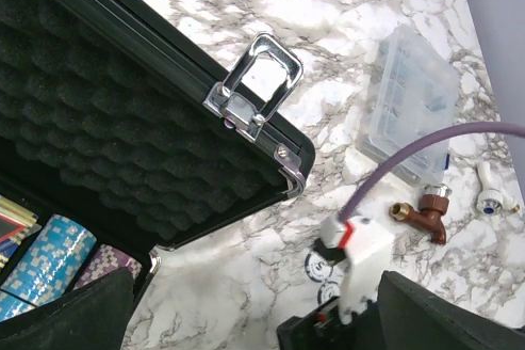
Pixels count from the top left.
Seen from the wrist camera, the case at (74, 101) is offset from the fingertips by 11 cm to the left.
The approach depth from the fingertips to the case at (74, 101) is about 12 cm.
